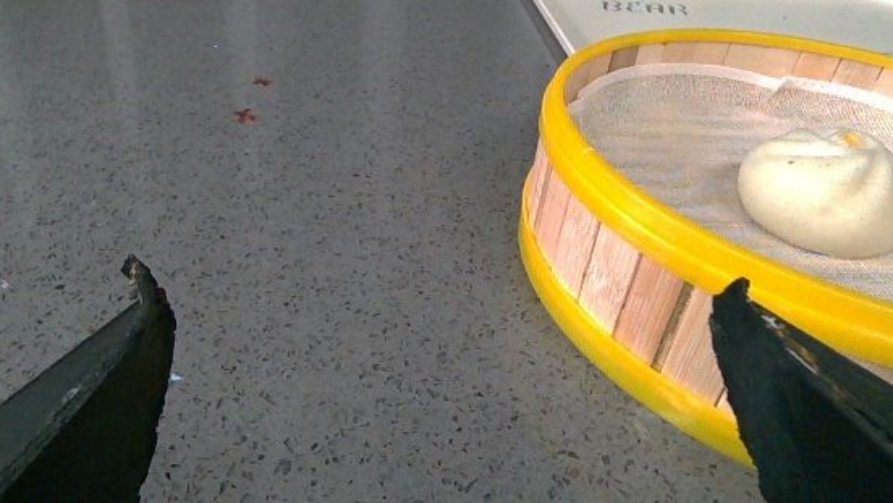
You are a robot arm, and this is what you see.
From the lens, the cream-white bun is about 0.236 m away.
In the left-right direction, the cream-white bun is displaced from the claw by 0.154 m to the right.
